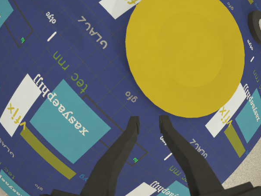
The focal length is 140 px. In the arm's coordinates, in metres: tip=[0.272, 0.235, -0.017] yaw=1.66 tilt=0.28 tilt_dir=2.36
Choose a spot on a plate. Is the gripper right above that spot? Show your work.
Plate: pixel (185, 51)
Going straight down, the gripper lands at: (140, 109)
Error right in the picture ≈ 0.077 m
Error up in the picture ≈ 0.091 m
Picture right, in the arm's axes = (cos(yaw), sin(yaw)) = (cos(1.66), sin(1.66)) = (-0.089, 0.996)
Picture up, in the arm's axes = (-sin(yaw), cos(yaw)) = (-0.996, -0.089)
Move = error right × picture right + error up × picture up = 0.077 × (-0.089, 0.996) + 0.091 × (-0.996, -0.089) = (-0.097, 0.069) m
Goal = tip + move = (0.272, 0.235) + (-0.097, 0.069) = (0.175, 0.304) m
Distance to move = √((-0.097)² + 0.069²) = 0.119 m
Lined up (within 0.02 m)? 0.119 ≥ 0.02, so no
